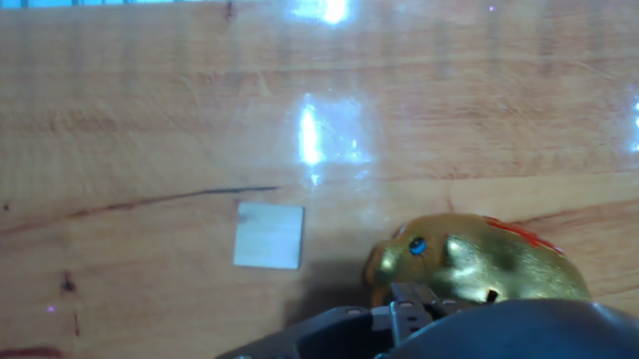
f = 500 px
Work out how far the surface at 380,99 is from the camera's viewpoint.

Around 17.2 inches

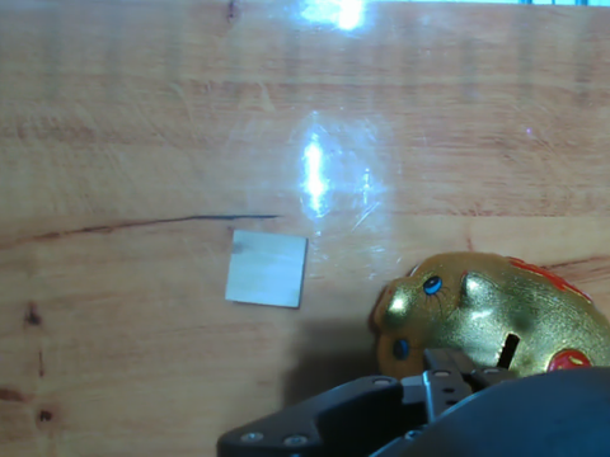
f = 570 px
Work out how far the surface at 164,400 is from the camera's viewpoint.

Around 17.5 inches

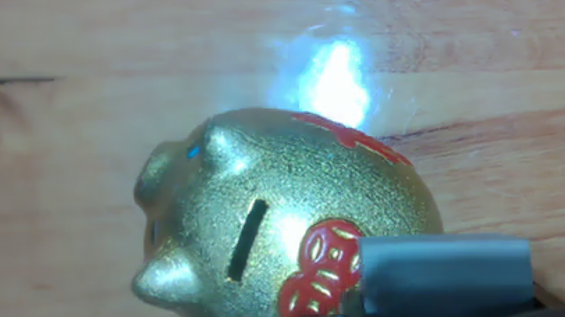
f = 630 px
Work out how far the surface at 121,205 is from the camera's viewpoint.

Around 15.8 inches

